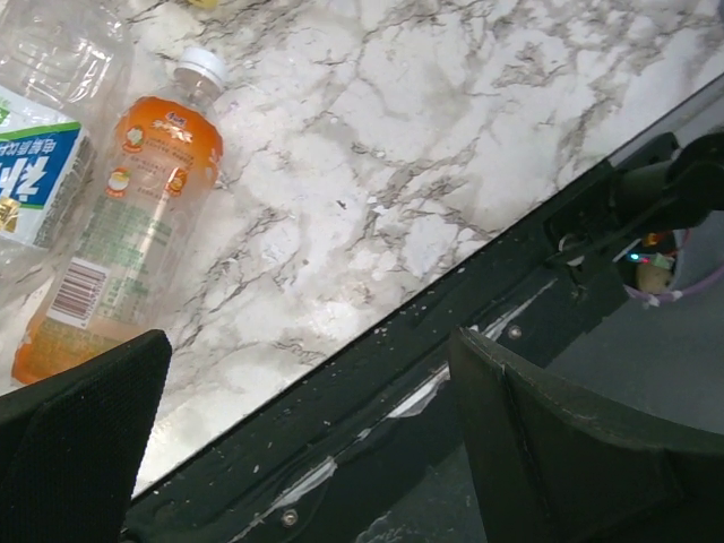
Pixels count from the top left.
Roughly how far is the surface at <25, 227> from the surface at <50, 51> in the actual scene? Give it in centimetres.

9.4 cm

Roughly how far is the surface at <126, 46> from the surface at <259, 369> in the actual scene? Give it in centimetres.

22.1 cm

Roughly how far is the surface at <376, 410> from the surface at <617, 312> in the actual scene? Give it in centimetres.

26.8 cm

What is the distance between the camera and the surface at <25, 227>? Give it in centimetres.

24.1 cm

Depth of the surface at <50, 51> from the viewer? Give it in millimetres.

248 mm

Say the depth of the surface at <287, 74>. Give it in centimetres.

36.6 cm

